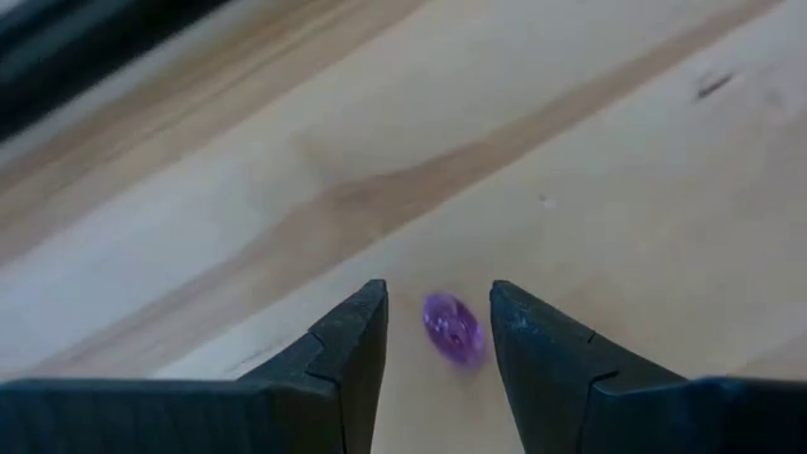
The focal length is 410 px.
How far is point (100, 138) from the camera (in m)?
0.13
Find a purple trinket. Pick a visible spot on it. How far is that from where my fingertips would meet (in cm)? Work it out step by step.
Where the fingertips would meet: pixel (443, 301), depth ≈ 11.0 cm
Purple trinket: pixel (450, 331), depth ≈ 12.3 cm
Forward = object depth − fingertip depth = 12.3 − 11.0 = 1.3 cm
Right of the fingertips ≈ 0.3 cm
Down from the fingertips ≈ 1.1 cm
Total distance = √(forward² + right² + down²) = √(1.3² + 0.3² + 1.1²) = 1.7 cm
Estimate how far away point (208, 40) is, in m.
0.13
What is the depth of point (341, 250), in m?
0.13
